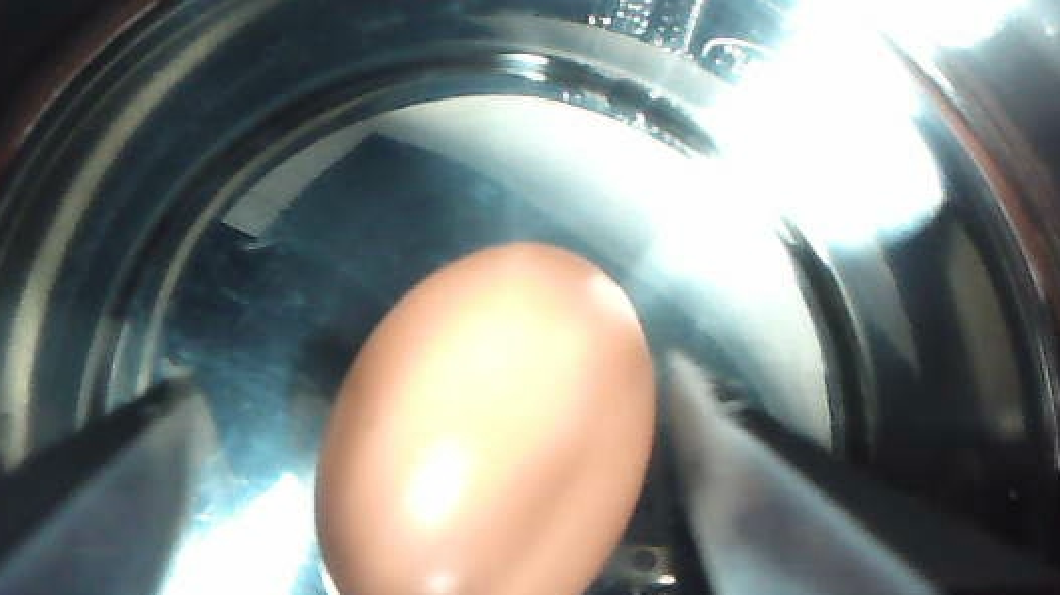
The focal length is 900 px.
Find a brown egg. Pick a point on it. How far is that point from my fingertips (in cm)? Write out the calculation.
Where the fingertips would meet: at (441, 395), depth ≈ 13.4 cm
Brown egg: at (489, 443), depth ≈ 11.0 cm
Forward = object depth - fingertip depth = 11.0 - 13.4 = -2.4 cm
Right of the fingertips ≈ 0.6 cm
Down from the fingertips ≈ 0.1 cm
Distance = sqrt(forward^2 + right^2 + down^2) = sqrt((-2.4)^2 + 0.6^2 + 0.1^2) = 2.5 cm
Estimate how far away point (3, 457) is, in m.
0.144
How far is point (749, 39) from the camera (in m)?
0.143
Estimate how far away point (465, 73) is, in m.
0.165
